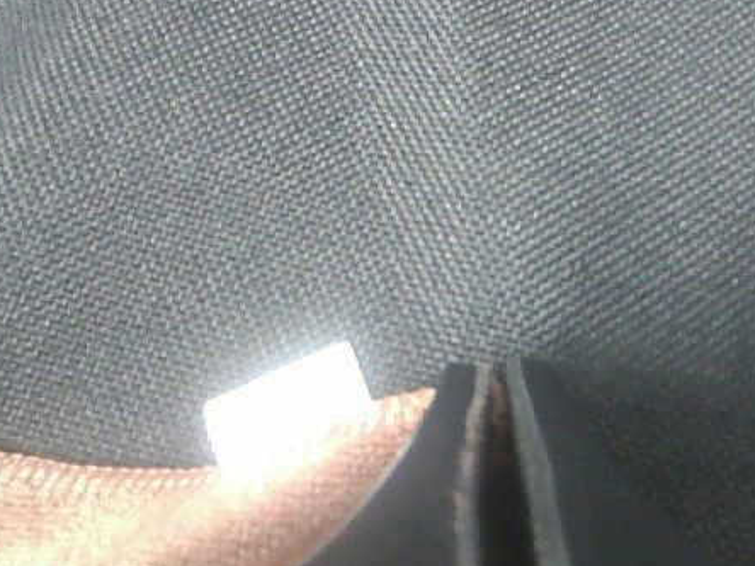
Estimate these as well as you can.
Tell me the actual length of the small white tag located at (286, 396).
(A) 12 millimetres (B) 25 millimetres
B
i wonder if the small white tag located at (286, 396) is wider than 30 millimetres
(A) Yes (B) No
B
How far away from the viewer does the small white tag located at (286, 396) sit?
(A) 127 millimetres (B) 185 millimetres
A
